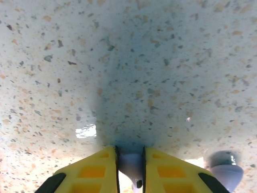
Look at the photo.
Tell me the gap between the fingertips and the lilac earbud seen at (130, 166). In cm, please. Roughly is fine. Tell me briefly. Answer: About 1 centimeter from the lilac earbud seen at (130, 166).
